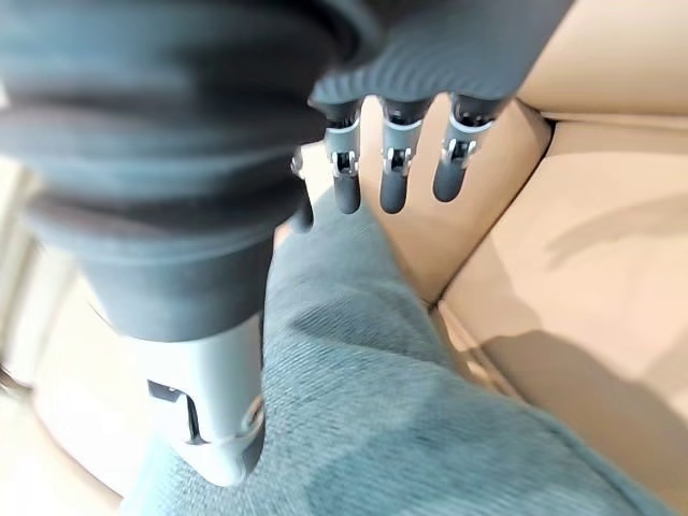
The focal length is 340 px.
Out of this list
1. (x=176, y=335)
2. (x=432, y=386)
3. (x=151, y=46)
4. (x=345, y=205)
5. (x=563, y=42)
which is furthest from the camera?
(x=563, y=42)

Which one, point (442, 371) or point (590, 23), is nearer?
point (442, 371)

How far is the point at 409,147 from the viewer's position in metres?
0.152

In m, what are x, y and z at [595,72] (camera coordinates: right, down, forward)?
(0.182, -0.137, 0.230)

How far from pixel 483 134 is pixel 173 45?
13.0 centimetres

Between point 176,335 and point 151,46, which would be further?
point 176,335

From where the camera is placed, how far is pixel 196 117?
4.1 cm

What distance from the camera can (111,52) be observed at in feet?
0.114

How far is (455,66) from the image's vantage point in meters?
0.062

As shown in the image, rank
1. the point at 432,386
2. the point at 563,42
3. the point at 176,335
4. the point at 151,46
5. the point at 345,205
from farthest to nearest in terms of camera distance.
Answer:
1. the point at 563,42
2. the point at 345,205
3. the point at 432,386
4. the point at 176,335
5. the point at 151,46

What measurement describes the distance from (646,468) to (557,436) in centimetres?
6.7

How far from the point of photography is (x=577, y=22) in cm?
20.6

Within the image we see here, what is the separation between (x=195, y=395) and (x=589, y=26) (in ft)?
0.950

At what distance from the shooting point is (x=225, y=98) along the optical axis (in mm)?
42

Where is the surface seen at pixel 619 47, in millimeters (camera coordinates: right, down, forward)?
(178, -138, 203)

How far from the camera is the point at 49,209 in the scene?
4.7 centimetres

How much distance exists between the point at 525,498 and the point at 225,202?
144 millimetres

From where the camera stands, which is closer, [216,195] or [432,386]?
[216,195]

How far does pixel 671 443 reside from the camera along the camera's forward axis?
0.166 m

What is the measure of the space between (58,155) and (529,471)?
0.164 m

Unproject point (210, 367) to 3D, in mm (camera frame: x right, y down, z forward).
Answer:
(-21, 17, 61)

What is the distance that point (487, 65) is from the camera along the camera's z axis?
0.060 metres
